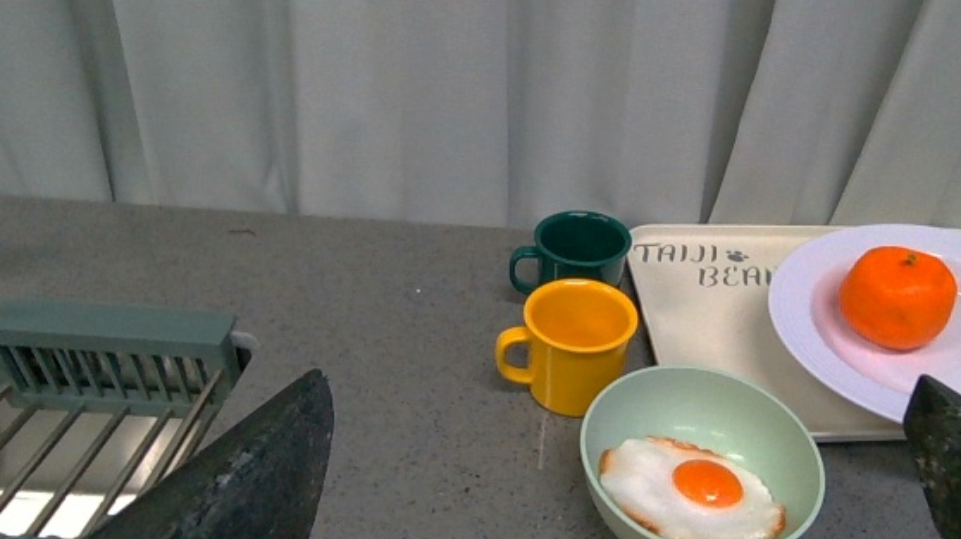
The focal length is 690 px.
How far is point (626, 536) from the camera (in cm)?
35.2
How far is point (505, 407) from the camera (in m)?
0.481
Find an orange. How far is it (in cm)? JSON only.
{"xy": [898, 295], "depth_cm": 50.7}
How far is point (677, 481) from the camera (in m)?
0.398
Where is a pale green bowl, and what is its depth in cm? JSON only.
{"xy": [706, 407], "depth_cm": 43.7}
